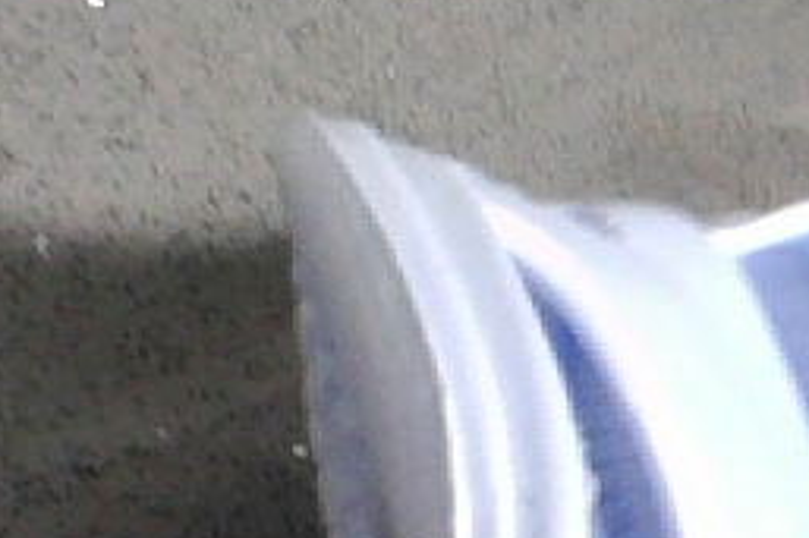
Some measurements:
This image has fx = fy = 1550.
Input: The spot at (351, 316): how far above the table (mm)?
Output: 147 mm
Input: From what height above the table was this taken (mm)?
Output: 225 mm
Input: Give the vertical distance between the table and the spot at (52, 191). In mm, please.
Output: 0 mm
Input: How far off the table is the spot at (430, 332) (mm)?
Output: 155 mm
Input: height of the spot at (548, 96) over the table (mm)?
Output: 0 mm
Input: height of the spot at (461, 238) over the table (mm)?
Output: 154 mm
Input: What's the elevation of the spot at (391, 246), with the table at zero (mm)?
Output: 153 mm
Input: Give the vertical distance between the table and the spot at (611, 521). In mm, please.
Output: 141 mm
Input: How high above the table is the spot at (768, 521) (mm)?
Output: 148 mm
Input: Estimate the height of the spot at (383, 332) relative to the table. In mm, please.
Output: 150 mm
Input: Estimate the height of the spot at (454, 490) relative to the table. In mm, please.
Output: 157 mm
